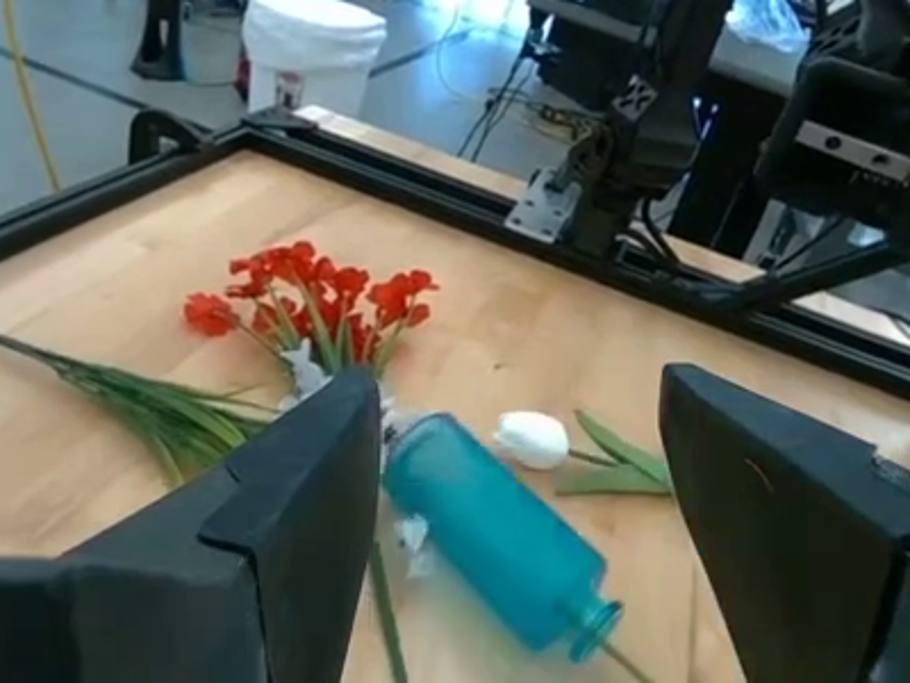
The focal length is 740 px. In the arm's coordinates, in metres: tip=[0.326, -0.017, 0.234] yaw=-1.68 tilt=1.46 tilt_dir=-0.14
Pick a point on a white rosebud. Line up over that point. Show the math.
White rosebud: at (531, 435)
Spot straight below the gripper: below the image
Offset right in the image ~ 0.096 m
Offset up in the image ~ 0.272 m
Image right, in the arm's axes = (cos(yaw), sin(yaw)) = (cos(-1.68), sin(-1.68)) = (-0.109, -0.994)
Image up, in the arm's axes = (-sin(yaw), cos(yaw)) = (0.994, -0.109)
Move = offset right * image right + offset up * image up = 0.096 * (-0.109, -0.994) + 0.272 * (0.994, -0.109) = (0.260, -0.125) m
New position = tip + move = (0.326, -0.017) + (0.260, -0.125) = (0.586, -0.142) m
Distance to move = sqrt(0.260**2 + (-0.125)**2) = 0.288 m
Lined up before moving (within 0.02 m)? 0.288 >= 0.02, so no
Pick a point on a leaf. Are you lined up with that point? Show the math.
Leaf: at (617, 447)
Spot straight below the gripper: below the image
Offset right in the image ~ 0.164 m
Offset up in the image ~ 0.301 m
Image right, in the arm's axes = (cos(yaw), sin(yaw)) = (cos(-1.68), sin(-1.68)) = (-0.109, -0.994)
Image up, in the arm's axes = (-sin(yaw), cos(yaw)) = (0.994, -0.109)
Move = offset right * image right + offset up * image up = 0.164 * (-0.109, -0.994) + 0.301 * (0.994, -0.109) = (0.281, -0.196) m
New position = tip + move = (0.326, -0.017) + (0.281, -0.196) = (0.607, -0.213) m
Distance to move = sqrt(0.281**2 + (-0.196)**2) = 0.343 m
Lined up (within 0.02 m)? 0.343 >= 0.02, so no
